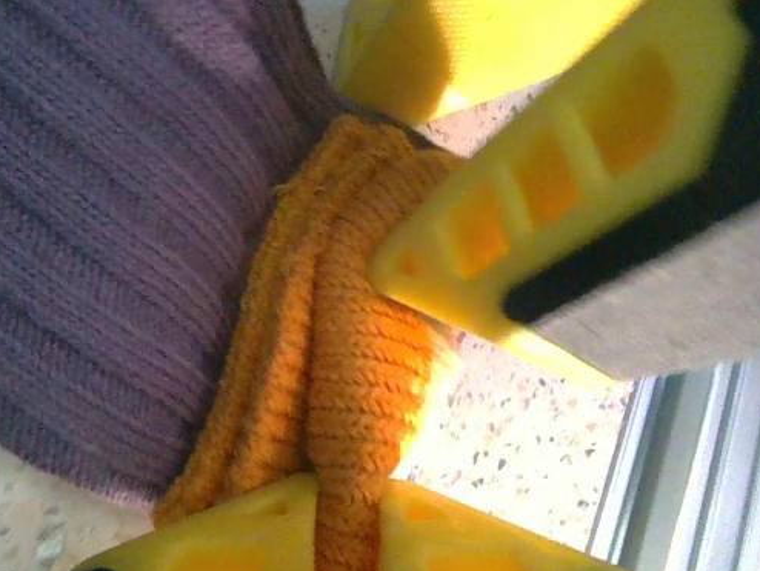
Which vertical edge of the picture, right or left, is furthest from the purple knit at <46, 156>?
Right
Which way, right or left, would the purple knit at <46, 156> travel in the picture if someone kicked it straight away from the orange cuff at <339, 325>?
Left
